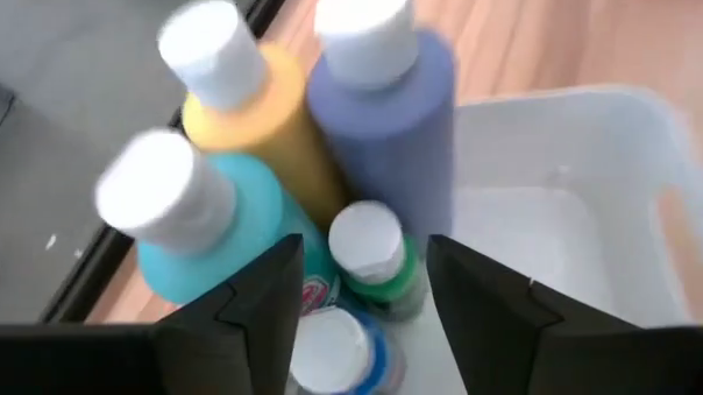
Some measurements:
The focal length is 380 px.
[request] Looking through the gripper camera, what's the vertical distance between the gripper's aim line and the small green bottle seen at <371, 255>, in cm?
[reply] down by 1.0 centimetres
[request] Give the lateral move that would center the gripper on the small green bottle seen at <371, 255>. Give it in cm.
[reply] right by 0.3 centimetres
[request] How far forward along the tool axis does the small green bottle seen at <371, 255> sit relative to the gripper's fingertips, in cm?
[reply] 1.7 centimetres
